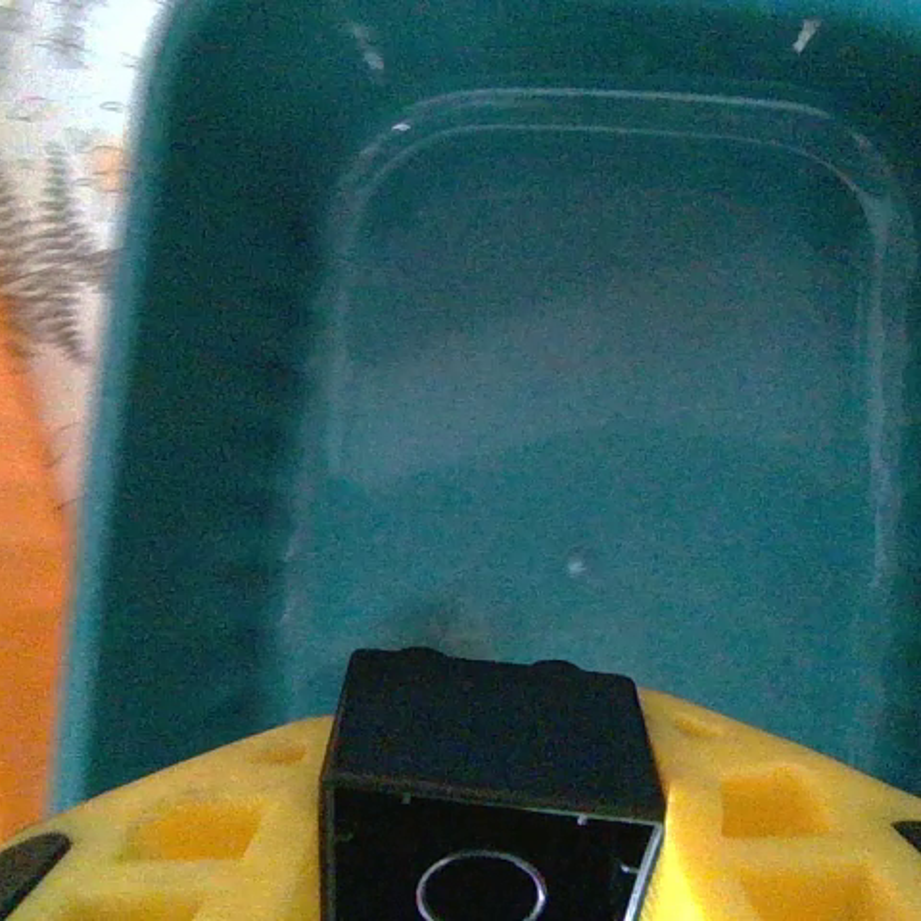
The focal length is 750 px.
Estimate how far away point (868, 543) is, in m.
0.165
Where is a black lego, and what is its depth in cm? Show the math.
Pixel: (490, 768)
Edge pixels: (321, 784), (661, 784)
Apparent size = 661 - 321 = 340 px
Actual size ≈ 3.1 cm
Depth = focal length * actual size / apparent size = 750 * 3.1 / 340 = 6.8 cm
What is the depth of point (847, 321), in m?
0.167
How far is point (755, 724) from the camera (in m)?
0.167
